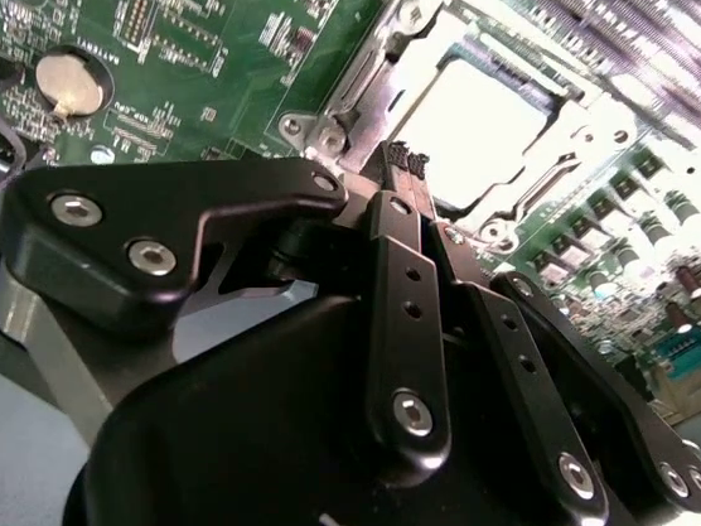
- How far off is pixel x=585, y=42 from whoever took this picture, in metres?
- Roughly 0.142m from the viewpoint.
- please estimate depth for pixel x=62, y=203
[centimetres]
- 7.2cm from the camera.
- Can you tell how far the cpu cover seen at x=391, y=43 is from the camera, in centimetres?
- Estimated at 14.2cm.
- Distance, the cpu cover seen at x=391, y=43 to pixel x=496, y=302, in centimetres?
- It's about 8.3cm.
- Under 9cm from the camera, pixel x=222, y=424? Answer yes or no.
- yes
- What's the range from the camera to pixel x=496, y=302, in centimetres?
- Estimated at 10.5cm.
